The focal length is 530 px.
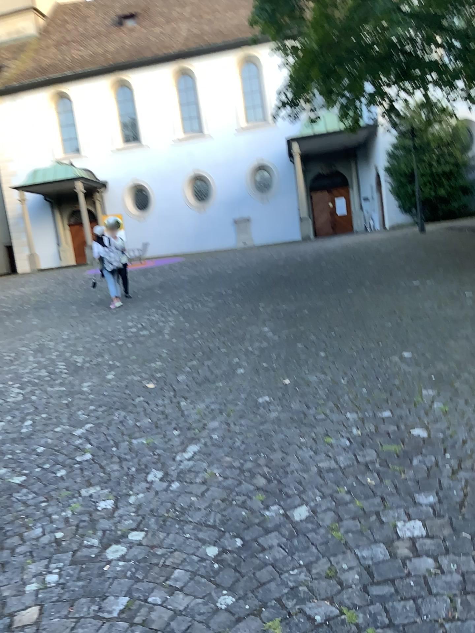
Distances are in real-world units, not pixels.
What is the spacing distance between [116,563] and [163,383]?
237 cm

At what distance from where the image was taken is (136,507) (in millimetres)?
2600

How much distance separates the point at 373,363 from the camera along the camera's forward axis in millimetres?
4113

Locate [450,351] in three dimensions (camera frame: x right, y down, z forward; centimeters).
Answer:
(166, 32, 410)

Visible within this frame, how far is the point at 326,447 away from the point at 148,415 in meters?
1.47

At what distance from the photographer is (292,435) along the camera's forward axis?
3104 mm

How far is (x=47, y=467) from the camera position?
322 cm

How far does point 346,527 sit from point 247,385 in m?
2.01

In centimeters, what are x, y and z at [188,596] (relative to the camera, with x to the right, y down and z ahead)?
(-18, 105, 193)

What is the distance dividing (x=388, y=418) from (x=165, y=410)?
1613 mm

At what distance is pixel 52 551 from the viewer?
2.35 meters

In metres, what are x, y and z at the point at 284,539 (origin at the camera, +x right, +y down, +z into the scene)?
(0.20, 0.94, 2.16)

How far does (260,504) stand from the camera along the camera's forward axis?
2.44 metres

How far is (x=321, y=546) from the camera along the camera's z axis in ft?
6.80

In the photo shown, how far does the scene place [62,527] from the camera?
253cm

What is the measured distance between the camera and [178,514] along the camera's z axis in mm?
2473

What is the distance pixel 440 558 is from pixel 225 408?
201 centimetres
